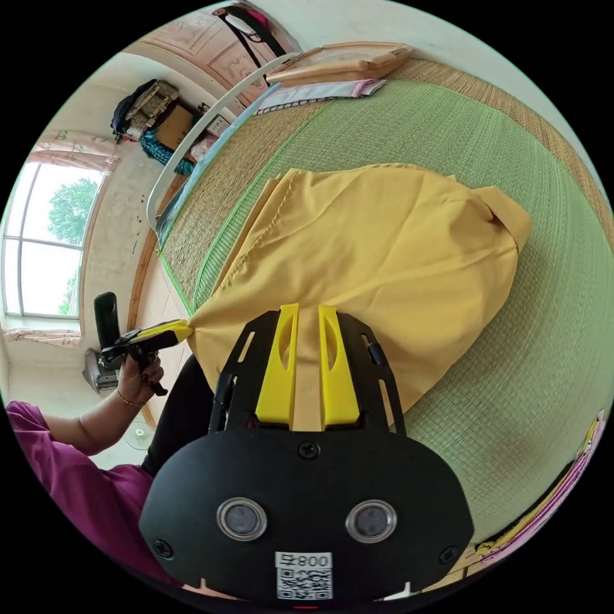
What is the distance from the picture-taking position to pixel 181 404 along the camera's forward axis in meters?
0.300

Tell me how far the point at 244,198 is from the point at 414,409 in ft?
1.498

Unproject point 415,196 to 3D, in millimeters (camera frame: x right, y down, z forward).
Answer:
(117, -130, 153)

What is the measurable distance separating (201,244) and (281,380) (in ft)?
1.383

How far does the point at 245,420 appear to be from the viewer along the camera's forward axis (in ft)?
0.188

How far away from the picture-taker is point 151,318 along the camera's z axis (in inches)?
78.51

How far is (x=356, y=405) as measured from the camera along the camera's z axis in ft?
0.209

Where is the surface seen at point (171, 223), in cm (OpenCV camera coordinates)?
(-47.3, -30.7, 45.5)

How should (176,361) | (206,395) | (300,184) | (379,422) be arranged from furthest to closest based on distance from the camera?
(176,361), (206,395), (300,184), (379,422)

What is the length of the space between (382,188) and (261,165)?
0.292 meters

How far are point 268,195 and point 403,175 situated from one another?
0.659ft

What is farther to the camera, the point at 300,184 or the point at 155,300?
the point at 155,300

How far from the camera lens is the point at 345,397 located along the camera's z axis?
0.067 metres

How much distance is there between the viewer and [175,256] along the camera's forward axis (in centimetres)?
41.2

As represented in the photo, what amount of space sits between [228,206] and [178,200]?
1.167ft

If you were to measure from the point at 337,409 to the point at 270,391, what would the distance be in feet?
0.089

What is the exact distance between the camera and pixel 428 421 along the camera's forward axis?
6.61 inches

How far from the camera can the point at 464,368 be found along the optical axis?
0.520 feet

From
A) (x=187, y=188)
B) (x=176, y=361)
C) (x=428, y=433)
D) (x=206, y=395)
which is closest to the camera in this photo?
(x=428, y=433)

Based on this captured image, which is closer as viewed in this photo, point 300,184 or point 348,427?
point 348,427

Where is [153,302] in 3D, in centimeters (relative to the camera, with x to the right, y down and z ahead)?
(-224.4, -16.7, 198.0)

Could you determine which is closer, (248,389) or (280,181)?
(248,389)

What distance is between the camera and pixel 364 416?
6.0cm
